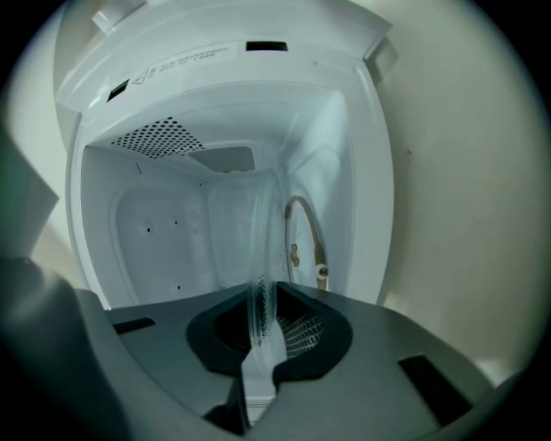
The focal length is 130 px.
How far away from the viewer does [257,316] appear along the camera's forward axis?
0.08 meters

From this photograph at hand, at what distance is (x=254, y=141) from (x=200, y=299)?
130mm

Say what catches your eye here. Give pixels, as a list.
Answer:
- clear glass turntable plate (260, 251)
- white microwave (216, 96)
- roller ring (306, 228)

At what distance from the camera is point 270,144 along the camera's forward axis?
11.7 centimetres

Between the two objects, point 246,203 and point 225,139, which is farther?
point 246,203

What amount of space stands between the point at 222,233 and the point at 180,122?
0.25 m

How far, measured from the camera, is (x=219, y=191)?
0.27m

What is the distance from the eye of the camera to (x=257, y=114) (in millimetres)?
70

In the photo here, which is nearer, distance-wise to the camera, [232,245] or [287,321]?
[287,321]

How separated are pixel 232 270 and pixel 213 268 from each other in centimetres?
4.9

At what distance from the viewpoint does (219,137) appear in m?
0.09

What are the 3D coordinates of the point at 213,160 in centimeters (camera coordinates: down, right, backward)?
(-7.3, -7.7, -14.5)

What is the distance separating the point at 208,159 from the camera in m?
0.14

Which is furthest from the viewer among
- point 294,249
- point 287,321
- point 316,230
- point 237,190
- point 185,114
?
point 237,190

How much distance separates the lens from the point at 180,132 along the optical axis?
7.3 centimetres

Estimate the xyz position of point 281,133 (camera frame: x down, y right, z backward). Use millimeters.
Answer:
(-71, 5, -98)

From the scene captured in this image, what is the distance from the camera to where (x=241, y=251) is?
29.5 centimetres

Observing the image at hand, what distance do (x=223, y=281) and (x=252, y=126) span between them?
339 millimetres
